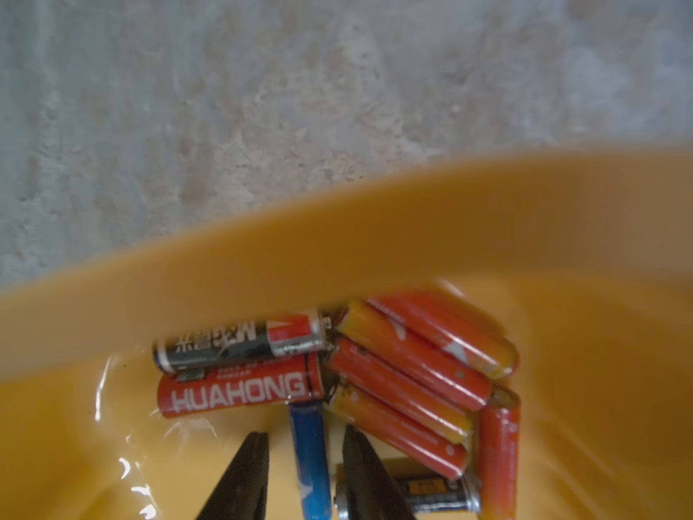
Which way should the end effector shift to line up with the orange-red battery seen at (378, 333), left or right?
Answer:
Should be right.
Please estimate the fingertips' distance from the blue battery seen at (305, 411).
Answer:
Approximately 0.8 in.
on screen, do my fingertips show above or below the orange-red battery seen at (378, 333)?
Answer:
In the picture, the fingertips are below the orange-red battery seen at (378, 333).
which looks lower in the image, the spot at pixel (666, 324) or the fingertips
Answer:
The fingertips are lower in the image.
